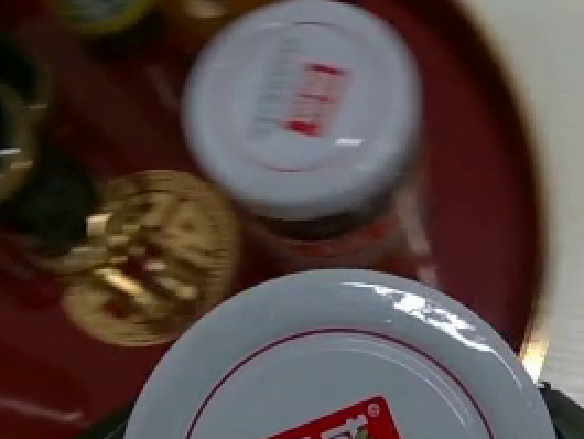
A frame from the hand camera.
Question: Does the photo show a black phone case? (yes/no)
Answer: no

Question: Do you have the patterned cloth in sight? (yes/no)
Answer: no

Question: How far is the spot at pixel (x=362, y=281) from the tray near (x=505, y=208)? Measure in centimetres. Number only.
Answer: 20.0

